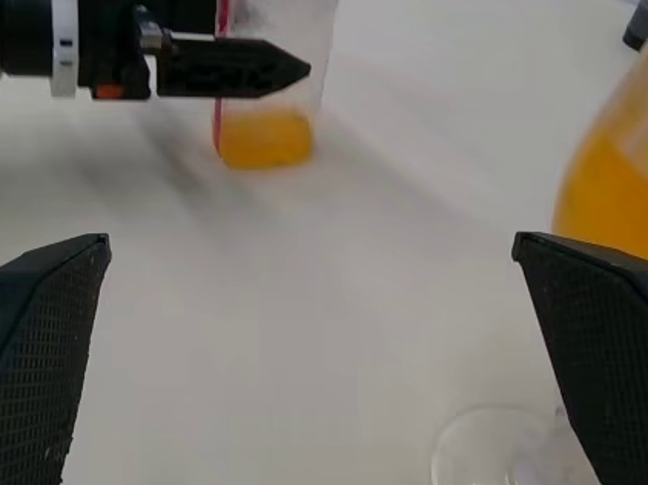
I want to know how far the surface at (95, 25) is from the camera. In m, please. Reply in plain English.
The camera sees the surface at (95, 25) at a depth of 0.237 meters.

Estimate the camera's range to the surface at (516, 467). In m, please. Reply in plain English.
The distance between the camera and the surface at (516, 467) comes out to 0.223 meters.

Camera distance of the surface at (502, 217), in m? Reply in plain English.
The z-distance from the camera to the surface at (502, 217) is 0.330 meters.

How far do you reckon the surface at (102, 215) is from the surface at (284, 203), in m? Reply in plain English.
The straight-line distance between the surface at (102, 215) and the surface at (284, 203) is 0.091 meters.

